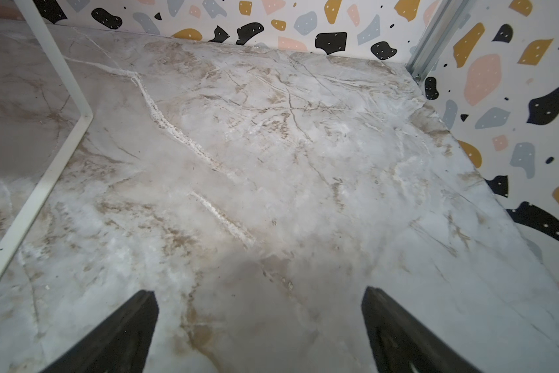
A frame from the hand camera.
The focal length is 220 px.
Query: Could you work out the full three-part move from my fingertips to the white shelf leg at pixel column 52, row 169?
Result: 0.182 metres to the left, then 0.005 metres up, then 0.108 metres forward
